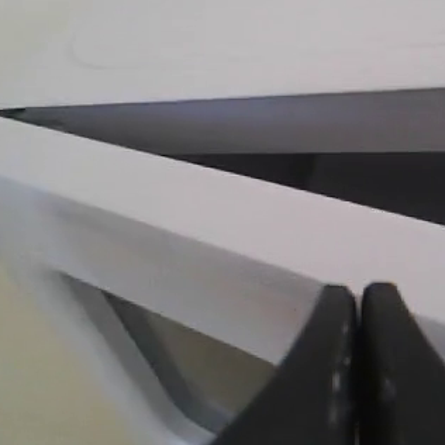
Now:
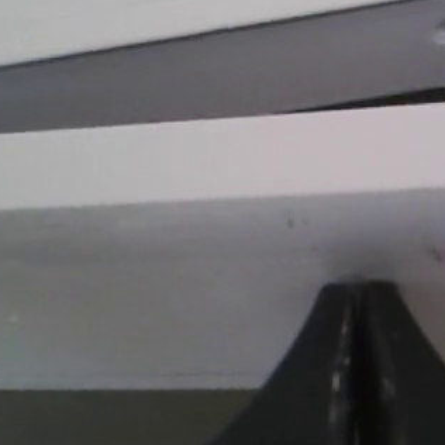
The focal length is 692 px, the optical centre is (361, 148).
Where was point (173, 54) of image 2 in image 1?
out of view
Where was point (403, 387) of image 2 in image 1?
on the gripper
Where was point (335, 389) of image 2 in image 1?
on the gripper
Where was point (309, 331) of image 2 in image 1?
on the gripper
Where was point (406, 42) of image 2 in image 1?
out of view
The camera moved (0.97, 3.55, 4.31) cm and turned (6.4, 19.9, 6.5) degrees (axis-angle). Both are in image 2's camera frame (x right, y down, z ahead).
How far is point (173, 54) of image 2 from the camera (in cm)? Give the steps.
Match in image 1: out of view, so can't triangulate
Estimated depth ≈ 18.6 cm
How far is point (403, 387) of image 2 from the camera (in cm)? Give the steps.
Match in image 1: it moves with the camera, so can't triangulate
Estimated depth ≈ 8.3 cm
